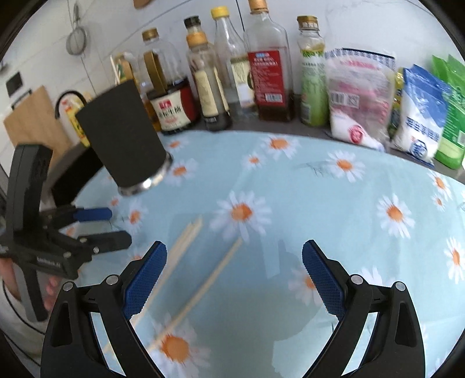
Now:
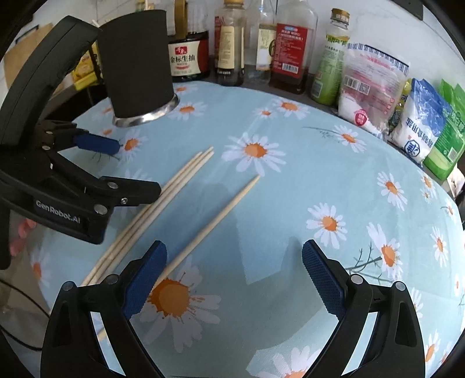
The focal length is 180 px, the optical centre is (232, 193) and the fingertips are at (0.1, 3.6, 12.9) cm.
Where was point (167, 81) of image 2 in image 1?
[155, 146]
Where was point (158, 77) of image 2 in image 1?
[143, 147]
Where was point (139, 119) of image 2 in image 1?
[139, 188]
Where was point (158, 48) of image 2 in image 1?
[135, 121]
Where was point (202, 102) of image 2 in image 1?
[193, 159]
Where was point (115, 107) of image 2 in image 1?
[114, 177]
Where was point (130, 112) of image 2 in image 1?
[128, 182]
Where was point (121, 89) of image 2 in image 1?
[113, 161]
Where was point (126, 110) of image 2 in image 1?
[125, 181]
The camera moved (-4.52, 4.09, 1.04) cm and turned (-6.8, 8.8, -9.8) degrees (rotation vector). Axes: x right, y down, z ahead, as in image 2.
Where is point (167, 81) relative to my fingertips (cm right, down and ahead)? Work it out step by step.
In image 1: (155, 146)
Lens distortion: too large to triangulate
Depth ~ 21.4 cm
Right of the camera ~ -9.5 cm
Down from the camera ~ -16.5 cm
From the fingertips = (right, down, depth) - fingertips = (-9.5, -16.5, 21.4) - (0.1, 3.6, 12.9) = (-9.6, -20.1, 8.5) cm
If I closed now, would that point be between the fingertips? no
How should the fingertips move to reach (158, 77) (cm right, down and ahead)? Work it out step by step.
In image 1: (143, 147)
Lens distortion: too large to triangulate
Depth ~ 19.3 cm
Right of the camera ~ -10.1 cm
Down from the camera ~ -15.8 cm
From the fingertips = (right, down, depth) - fingertips = (-10.1, -15.8, 19.3) - (0.1, 3.6, 12.9) = (-10.2, -19.4, 6.4) cm
If I closed now, would that point be between the fingertips? no
